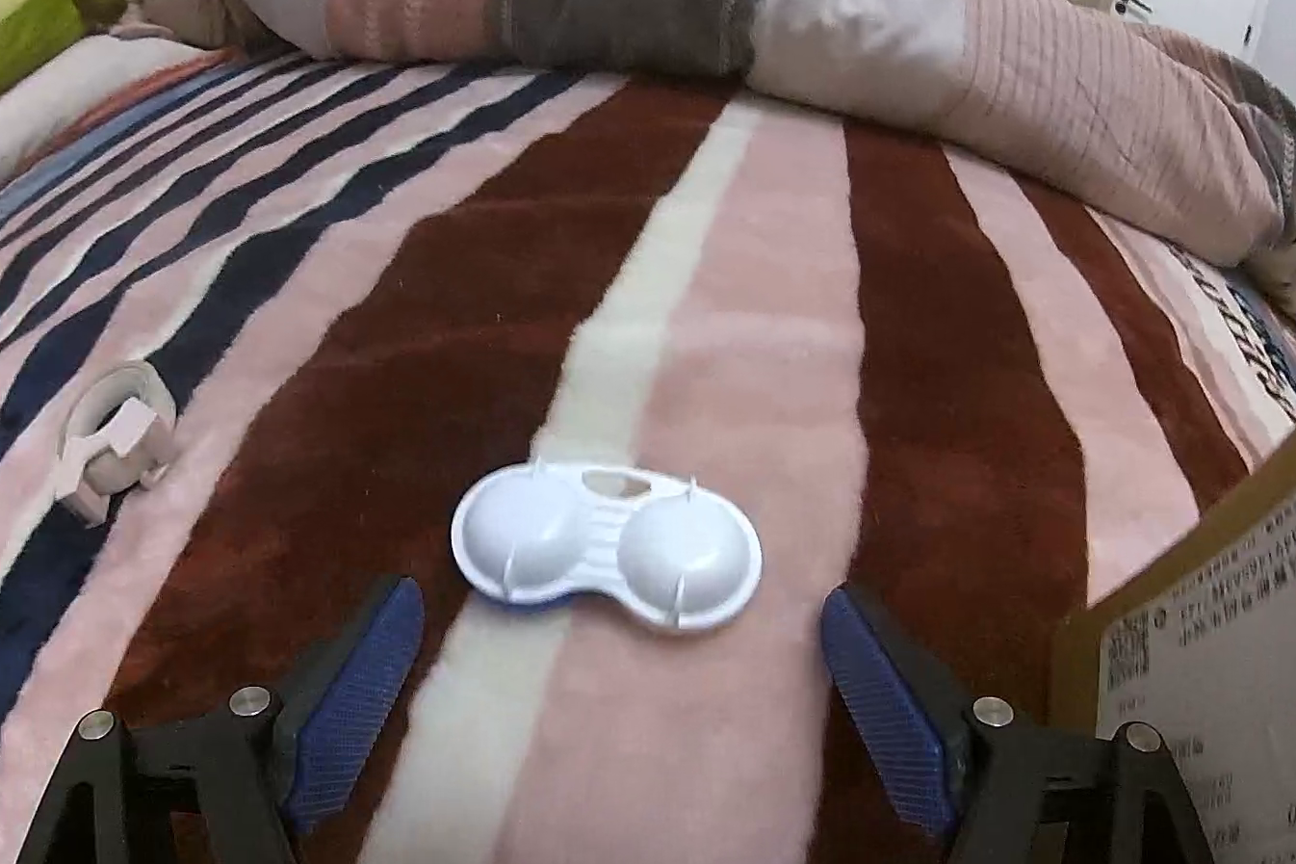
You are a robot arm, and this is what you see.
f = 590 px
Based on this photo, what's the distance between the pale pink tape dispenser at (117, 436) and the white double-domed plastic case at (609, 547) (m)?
0.135
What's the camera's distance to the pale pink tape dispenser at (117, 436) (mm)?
119
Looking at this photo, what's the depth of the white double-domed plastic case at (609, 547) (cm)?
11.5
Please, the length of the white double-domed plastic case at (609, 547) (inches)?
2.5
